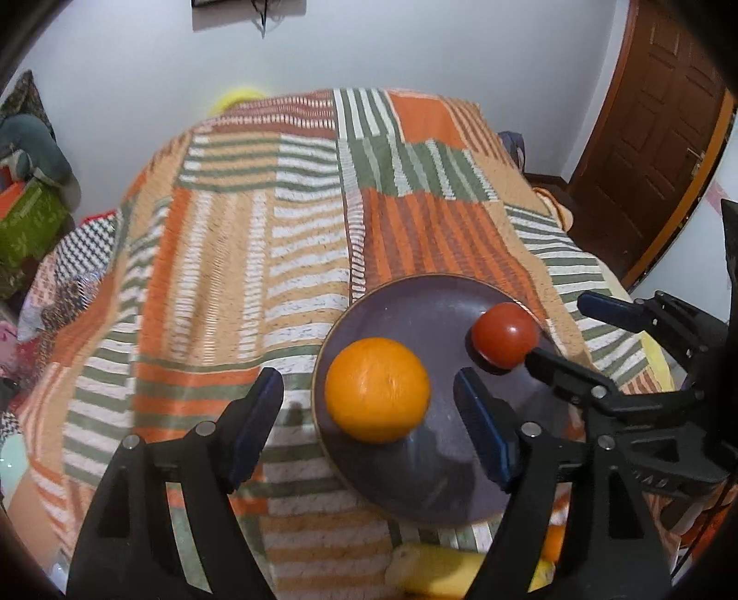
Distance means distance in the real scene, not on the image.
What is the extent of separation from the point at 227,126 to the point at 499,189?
0.393 meters

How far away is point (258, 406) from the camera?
88mm

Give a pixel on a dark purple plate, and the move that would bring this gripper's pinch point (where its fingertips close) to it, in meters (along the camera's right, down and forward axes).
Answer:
(429,305), offset (0.048, -0.029, 0.094)

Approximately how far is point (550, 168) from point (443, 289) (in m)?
2.101

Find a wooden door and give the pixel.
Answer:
(646, 116)

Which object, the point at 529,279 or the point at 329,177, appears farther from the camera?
the point at 329,177

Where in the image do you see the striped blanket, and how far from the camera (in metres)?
[258,259], 0.255 metres

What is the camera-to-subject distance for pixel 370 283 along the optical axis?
0.247m

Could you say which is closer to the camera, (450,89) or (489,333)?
(489,333)

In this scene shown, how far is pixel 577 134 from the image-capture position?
137.1cm

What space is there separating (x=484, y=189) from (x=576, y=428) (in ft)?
1.038

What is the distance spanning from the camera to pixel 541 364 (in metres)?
0.124

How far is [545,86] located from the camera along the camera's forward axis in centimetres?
104.5

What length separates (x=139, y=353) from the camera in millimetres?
151

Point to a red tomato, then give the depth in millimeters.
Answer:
(505, 335), 178 millimeters

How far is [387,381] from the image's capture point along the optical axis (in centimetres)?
15.0

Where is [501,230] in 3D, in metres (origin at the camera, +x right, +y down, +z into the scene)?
(0.160, -0.082, 0.311)

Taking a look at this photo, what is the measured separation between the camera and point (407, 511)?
137mm

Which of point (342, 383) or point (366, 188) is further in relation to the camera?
point (366, 188)

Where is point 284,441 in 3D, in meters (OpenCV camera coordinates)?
(-0.055, 0.093, 0.161)

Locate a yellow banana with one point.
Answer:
[438,573]

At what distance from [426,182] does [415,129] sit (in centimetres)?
14.2
